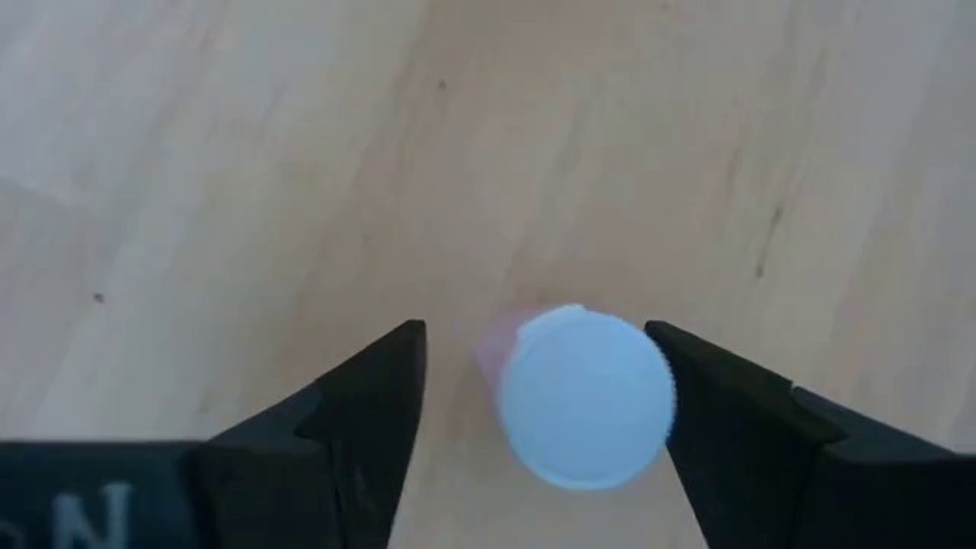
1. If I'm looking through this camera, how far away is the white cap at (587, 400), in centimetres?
about 7.1 cm
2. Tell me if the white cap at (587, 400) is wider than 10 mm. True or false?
true
